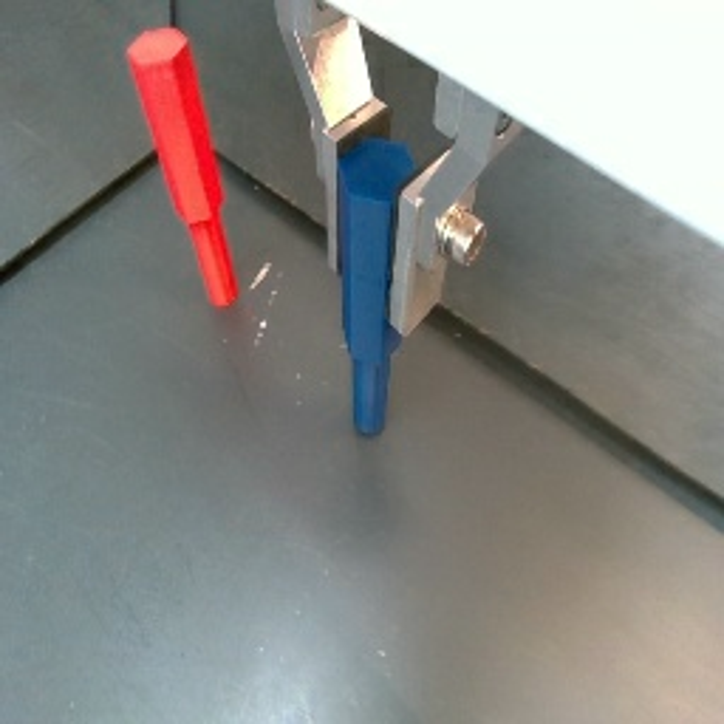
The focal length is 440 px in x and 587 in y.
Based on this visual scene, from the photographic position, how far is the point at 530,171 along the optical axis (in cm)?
20.3

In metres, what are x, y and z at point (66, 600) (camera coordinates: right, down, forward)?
(-0.111, 0.069, 0.170)

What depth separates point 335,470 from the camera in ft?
0.63

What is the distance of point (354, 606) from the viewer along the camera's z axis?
0.547 ft

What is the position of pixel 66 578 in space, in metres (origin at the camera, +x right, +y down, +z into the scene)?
(-0.114, 0.063, 0.174)

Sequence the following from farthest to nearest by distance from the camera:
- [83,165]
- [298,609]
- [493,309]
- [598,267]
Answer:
[83,165], [493,309], [598,267], [298,609]

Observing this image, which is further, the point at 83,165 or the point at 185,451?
the point at 83,165

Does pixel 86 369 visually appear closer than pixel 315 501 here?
No

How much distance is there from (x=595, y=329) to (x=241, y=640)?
0.569 ft

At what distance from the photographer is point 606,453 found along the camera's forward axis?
0.19 meters

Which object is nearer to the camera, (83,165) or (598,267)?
(598,267)

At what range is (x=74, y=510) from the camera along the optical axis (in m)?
0.19

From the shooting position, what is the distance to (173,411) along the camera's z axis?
0.685ft

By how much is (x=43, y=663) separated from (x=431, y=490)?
154 millimetres

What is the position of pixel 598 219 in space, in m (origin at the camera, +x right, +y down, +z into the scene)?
(0.106, -0.048, 0.191)

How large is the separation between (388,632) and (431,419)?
0.07 meters

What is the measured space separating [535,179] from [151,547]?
0.675 feet

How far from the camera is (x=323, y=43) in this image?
0.390ft

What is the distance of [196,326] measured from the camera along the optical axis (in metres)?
0.23

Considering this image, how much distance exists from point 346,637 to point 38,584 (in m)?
0.12

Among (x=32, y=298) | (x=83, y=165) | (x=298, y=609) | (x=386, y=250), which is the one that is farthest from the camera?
(x=83, y=165)

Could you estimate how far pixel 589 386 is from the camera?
0.634ft

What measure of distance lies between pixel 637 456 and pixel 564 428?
3.1 cm
